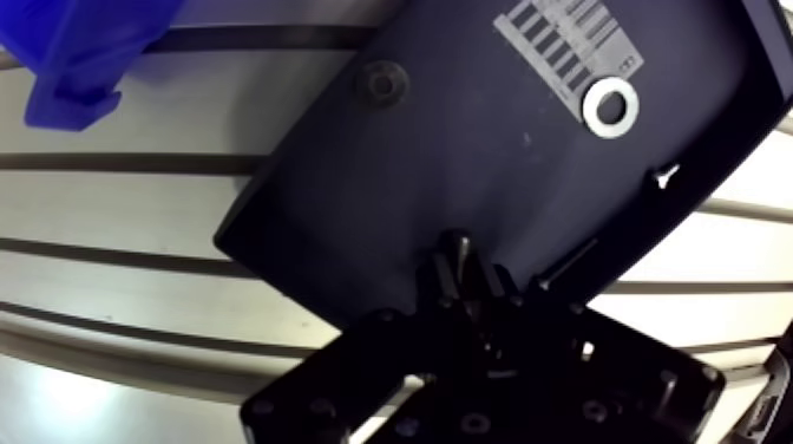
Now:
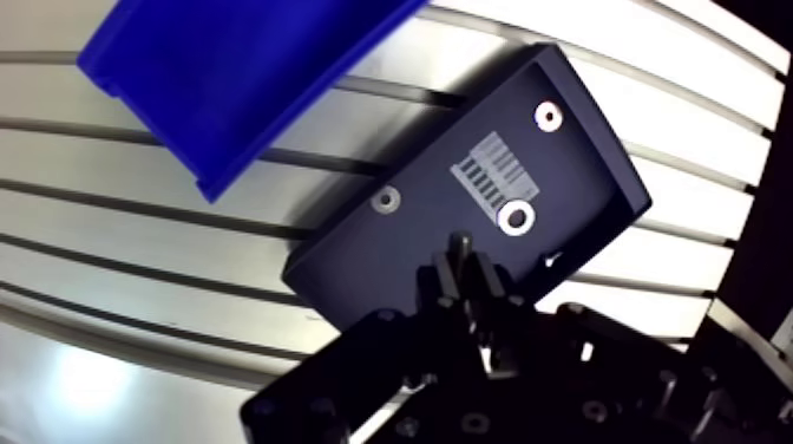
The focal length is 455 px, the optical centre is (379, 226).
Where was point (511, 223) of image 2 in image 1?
[602, 117]
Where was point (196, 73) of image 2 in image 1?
out of view
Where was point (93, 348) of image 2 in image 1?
[29, 356]
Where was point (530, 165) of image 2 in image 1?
[626, 16]
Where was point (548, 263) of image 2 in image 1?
[661, 183]
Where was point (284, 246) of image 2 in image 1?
[231, 186]
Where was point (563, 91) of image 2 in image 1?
out of view
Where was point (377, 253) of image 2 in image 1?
[379, 183]
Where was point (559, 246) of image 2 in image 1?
[675, 155]
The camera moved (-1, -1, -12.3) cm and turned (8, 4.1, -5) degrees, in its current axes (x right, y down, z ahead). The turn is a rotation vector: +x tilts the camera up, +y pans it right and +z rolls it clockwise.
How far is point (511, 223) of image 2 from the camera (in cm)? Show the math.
In image 1: (602, 117)
Lens distortion: too large to triangulate
Estimated depth ~ 28.3 cm
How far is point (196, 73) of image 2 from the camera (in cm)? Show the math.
In image 1: out of view, so can't triangulate
Estimated depth ~ 24.7 cm
